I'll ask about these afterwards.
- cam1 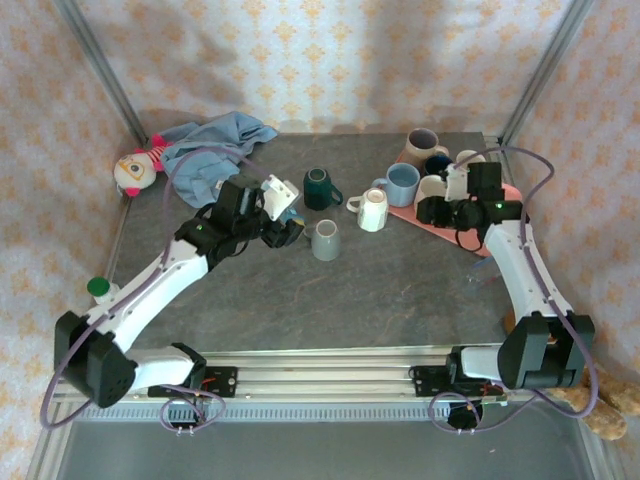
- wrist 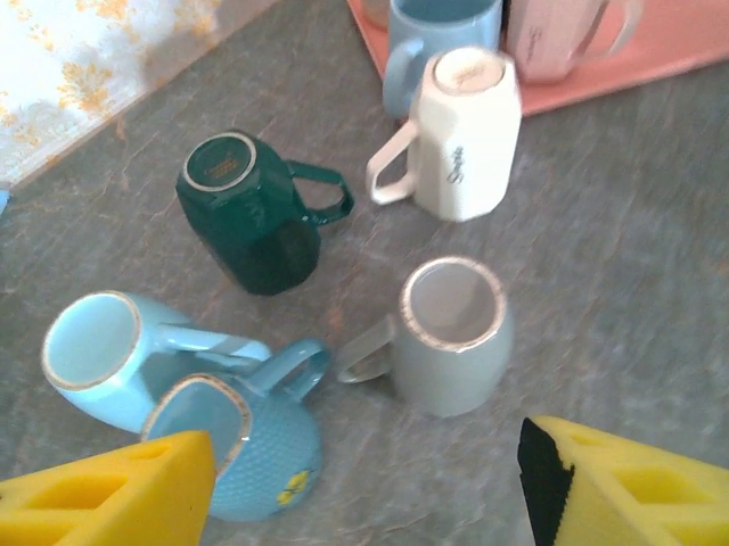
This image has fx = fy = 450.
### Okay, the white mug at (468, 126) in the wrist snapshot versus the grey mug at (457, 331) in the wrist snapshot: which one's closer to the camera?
grey mug

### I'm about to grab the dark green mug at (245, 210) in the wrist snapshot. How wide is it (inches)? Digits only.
3.3

